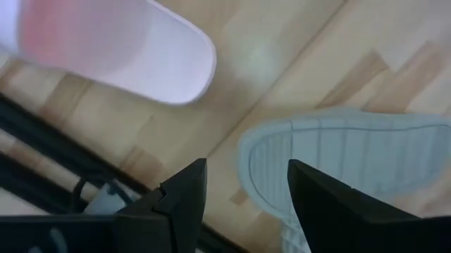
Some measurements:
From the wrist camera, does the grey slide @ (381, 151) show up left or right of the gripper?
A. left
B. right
B
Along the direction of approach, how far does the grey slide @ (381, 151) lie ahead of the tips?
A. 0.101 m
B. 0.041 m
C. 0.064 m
A
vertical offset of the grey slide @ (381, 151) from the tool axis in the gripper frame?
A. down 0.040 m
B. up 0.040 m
A
